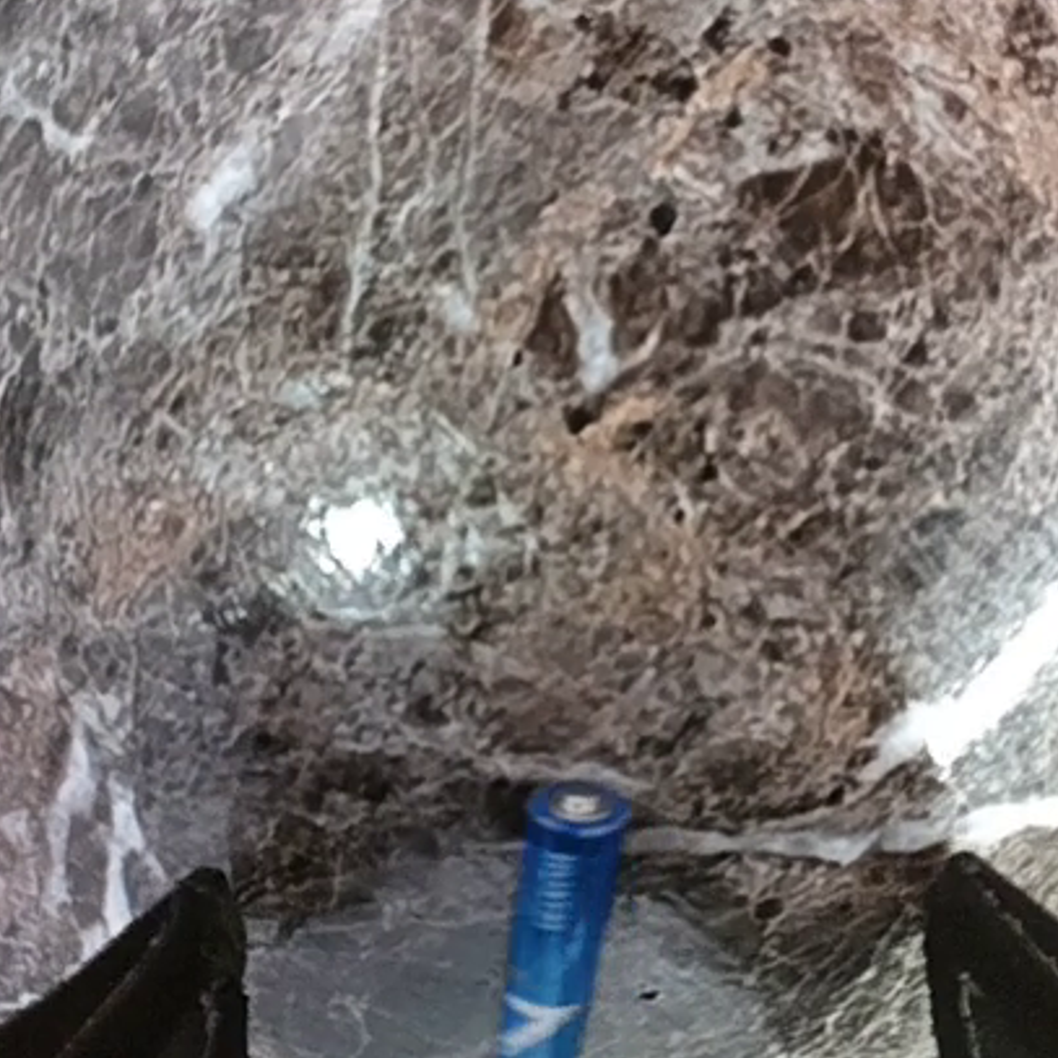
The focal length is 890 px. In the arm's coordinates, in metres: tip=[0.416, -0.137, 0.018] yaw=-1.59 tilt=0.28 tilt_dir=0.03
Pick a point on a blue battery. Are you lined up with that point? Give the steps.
Blue battery: pixel (575, 820)
Spot straight below the gripper: (589, 920)
Gap right in the image ~ -0.001 m
Gap up in the image ~ 0.014 m
Image right, in the arm's axes = (cos(yaw), sin(yaw)) = (cos(-1.59), sin(-1.59)) = (-0.019, -1.000)
Image up, in the arm's axes = (-sin(yaw), cos(yaw)) = (1.000, -0.019)
Move = gap right * image right + gap up * image up = -0.001 * (-0.019, -1.000) + 0.014 * (1.000, -0.019) = (0.014, 0.001) m
New position = tip + move = (0.416, -0.137) + (0.014, 0.001) = (0.430, -0.136) m
Length of the move = sqrt(0.014**2 + 0.001**2) = 0.014 m
Lined up (within 0.02 m)? 0.014 < 0.02, so yes
